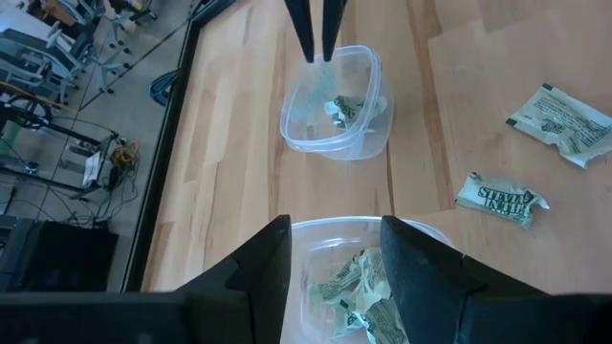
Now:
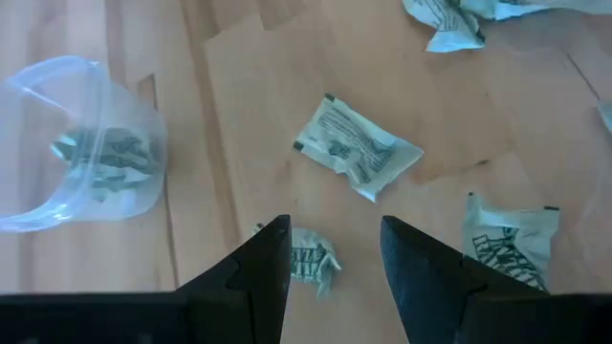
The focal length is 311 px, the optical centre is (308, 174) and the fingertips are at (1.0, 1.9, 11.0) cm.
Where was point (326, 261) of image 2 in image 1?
[535, 202]
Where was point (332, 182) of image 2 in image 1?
[542, 150]
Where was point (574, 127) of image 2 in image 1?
out of view
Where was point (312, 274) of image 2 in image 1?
[517, 212]
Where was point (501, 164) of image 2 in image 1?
out of view
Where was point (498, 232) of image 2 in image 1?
out of view
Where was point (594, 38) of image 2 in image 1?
out of view
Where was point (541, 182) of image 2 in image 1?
out of view
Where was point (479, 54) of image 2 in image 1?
out of view
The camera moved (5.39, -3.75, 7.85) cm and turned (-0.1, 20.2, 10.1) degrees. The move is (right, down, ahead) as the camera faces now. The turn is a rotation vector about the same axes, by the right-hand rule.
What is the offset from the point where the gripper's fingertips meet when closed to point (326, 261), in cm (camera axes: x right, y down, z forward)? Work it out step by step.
Match in image 1: (535, 202)
Lens distortion: small
Corrected for the turn = (535, 202) rotated by (0.1, -20.2, -10.1) degrees = (398, 172)
Shift in y = 172 - 261 = -89 px
Pixels from centre = 172 - 174 = -2 px
Depth = (focal length · move down - pixels from centre · move ahead) / shift = (311 · (-3.75) - (-2) · 7.85) / (-89) = (-1166.25 - (-15.7)) / (-89) = -1150.55 / (-89) = 12.9 cm
Right of the camera = (x - centre x) · depth / focal length = (326 - 308) · 12.9 / 311 = 0.7 cm
Down from the camera = (y - centre y) · depth / focal length = (261 - 174) · 12.9 / 311 = 3.6 cm
From the fingertips = (right, down, depth) - fingertips = (0.7, 3.6, 12.9) - (1.0, 1.9, 11.0) = (-0.3, 1.7, 1.9) cm
Is that point where the fingertips would close? no
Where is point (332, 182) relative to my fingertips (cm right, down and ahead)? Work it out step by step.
Match in image 1: (542, 150)
Lens distortion: small
Corrected for the turn = (542, 150) rotated by (0.1, -20.2, -10.1) degrees = (396, 128)
Shift in x = 396 - 332 = 64 px
Pixels from centre = 396 - 308 = 88 px
Depth = (focal length · move right - pixels from centre · move ahead) / shift = (311 · 5.39 - 88 · 7.85) / 64 = (1676.29 - 690.8) / 64 = 985.49 / 64 = 15.4 cm
Right of the camera = (x - centre x) · depth / focal length = (332 - 308) · 15.4 / 311 = 1.2 cm
Down from the camera = (y - centre y) · depth / focal length = (182 - 174) · 15.4 / 311 = 0.4 cm
From the fingertips = (right, down, depth) - fingertips = (1.2, 0.4, 15.4) - (1.0, 1.9, 11.0) = (0.2, -1.5, 4.4) cm
Is that point where the fingertips would close? no
